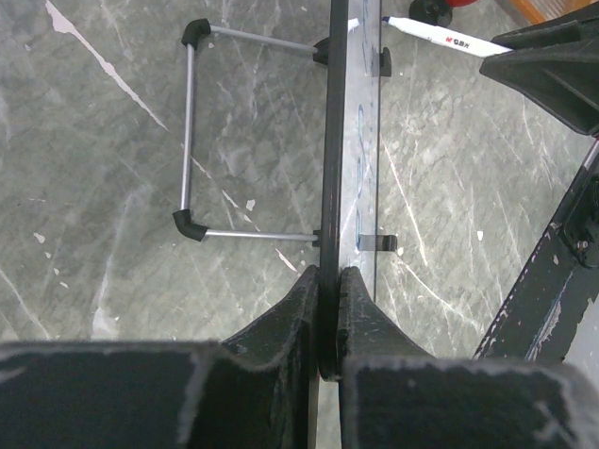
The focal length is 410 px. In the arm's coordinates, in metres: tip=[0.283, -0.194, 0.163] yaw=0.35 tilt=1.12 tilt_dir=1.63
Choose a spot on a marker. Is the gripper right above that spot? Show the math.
Marker: pixel (440, 36)
Going straight down, the gripper lands at: (226, 278)
Offset right in the picture ~ 0.095 m
Offset up in the picture ~ 0.149 m
Picture right, in the arm's axes = (cos(yaw), sin(yaw)) = (cos(0.35), sin(0.35)) = (0.939, 0.343)
Picture up, in the arm's axes = (-sin(yaw), cos(yaw)) = (-0.343, 0.939)
Move = offset right * picture right + offset up * picture up = 0.095 * (0.939, 0.343) + 0.149 * (-0.343, 0.939) = (0.038, 0.172) m
New position = tip + move = (0.283, -0.194) + (0.038, 0.172) = (0.321, -0.022) m
Distance to move = sqrt(0.038**2 + 0.172**2) = 0.176 m
Lined up (within 0.02 m)? 0.176 >= 0.02, so no
